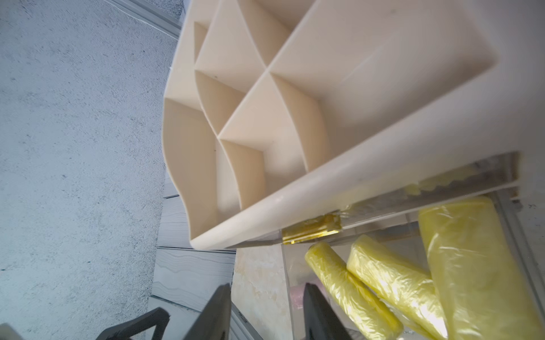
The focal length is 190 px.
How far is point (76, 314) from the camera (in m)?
0.441
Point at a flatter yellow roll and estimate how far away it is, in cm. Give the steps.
Position in the image: (377, 322)
Opposite edges: (339, 305), (363, 284)
Size in pixels = sqrt((363 - 339)**2 + (305 - 284)**2) = 32 px
Real size ~ 3.0 cm
Depth = focal length * real size / size in pixels = 190 * 3.0 / 32 = 17.8 cm
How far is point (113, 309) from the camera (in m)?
0.482
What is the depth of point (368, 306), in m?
0.171
